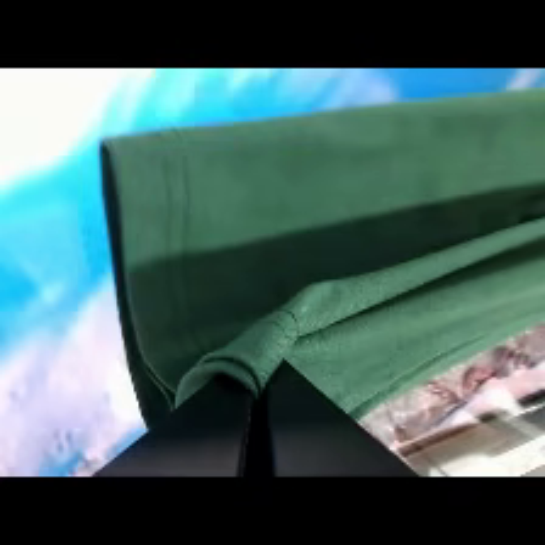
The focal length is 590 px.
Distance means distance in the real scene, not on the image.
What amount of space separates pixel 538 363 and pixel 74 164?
14.44 inches

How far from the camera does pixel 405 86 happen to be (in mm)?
241

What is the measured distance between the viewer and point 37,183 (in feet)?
0.65

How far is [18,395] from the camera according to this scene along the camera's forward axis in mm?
237

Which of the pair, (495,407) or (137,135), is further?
(495,407)

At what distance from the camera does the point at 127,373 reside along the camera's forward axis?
10.13 inches

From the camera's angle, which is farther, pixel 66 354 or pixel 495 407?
pixel 495 407

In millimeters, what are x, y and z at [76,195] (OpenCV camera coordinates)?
(-63, -30, 206)

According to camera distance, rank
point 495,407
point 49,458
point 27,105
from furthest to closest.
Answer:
1. point 495,407
2. point 49,458
3. point 27,105

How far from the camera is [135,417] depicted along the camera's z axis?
0.892 ft

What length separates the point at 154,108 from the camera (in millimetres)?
202

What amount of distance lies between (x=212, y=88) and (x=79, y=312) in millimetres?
100

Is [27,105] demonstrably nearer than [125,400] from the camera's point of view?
Yes

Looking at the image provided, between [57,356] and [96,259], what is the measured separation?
4.6 centimetres

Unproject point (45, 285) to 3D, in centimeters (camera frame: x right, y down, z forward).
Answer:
(-7.8, 0.2, 21.9)

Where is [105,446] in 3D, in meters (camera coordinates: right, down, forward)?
(-0.069, 0.077, 0.273)

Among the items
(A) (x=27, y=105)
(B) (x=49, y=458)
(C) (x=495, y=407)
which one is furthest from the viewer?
(C) (x=495, y=407)

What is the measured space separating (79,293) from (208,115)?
3.30 inches

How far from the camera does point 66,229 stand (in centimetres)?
21.1

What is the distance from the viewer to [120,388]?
26.0cm

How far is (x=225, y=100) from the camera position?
0.694 ft

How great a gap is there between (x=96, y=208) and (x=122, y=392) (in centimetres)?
9.1

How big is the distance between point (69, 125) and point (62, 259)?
0.164 feet
